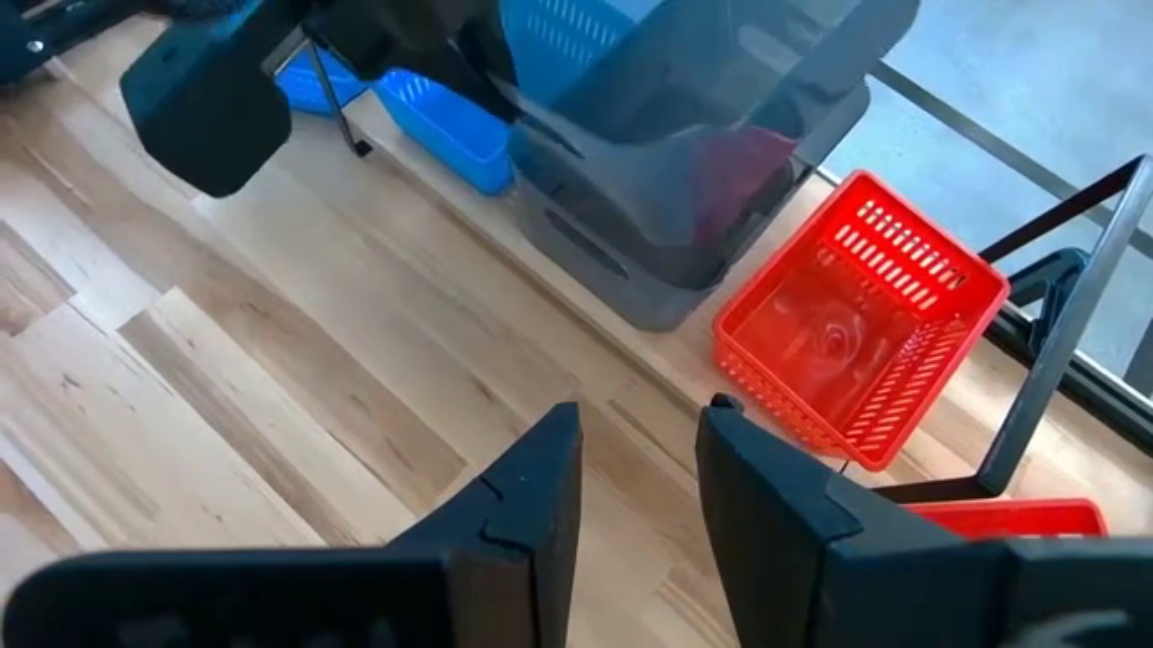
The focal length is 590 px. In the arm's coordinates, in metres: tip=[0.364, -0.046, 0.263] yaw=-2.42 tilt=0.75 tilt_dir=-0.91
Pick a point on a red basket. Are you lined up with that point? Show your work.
Red basket: at (851, 326)
Going straight down, the gripper lands at: (579, 524)
Error right in the picture ≈ 0.182 m
Error up in the picture ≈ 0.129 m
Picture right, in the arm's axes = (cos(yaw), sin(yaw)) = (cos(-2.42), sin(-2.42)) = (-0.751, -0.661)
Picture up, in the arm's axes = (-sin(yaw), cos(yaw)) = (0.661, -0.751)
Move = error right × picture right + error up × picture up = 0.182 × (-0.751, -0.661) + 0.129 × (0.661, -0.751) = (-0.051, -0.217) m
Target = tip + move = (0.364, -0.046) + (-0.051, -0.217) = (0.313, -0.263) m
Length of the move = √((-0.051)² + (-0.217)²) = 0.223 m
Lined up (within 0.02 m)? 0.223 ≥ 0.02, so no
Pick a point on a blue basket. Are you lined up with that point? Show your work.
Blue basket: at (451, 143)
Going straight down, the gripper lands at: (579, 524)
Error right in the picture ≈ -0.083 m
Error up in the picture ≈ 0.206 m
Picture right, in the arm's axes = (cos(yaw), sin(yaw)) = (cos(-2.42), sin(-2.42)) = (-0.751, -0.661)
Picture up, in the arm's axes = (-sin(yaw), cos(yaw)) = (0.661, -0.751)
Move = error right × picture right + error up × picture up = -0.083 × (-0.751, -0.661) + 0.206 × (0.661, -0.751) = (0.198, -0.100) m
Target = tip + move = (0.364, -0.046) + (0.198, -0.100) = (0.562, -0.146) m
Length of the move = √(0.198² + (-0.100)²) = 0.222 m
Lined up (within 0.02 m)? 0.222 ≥ 0.02, so no
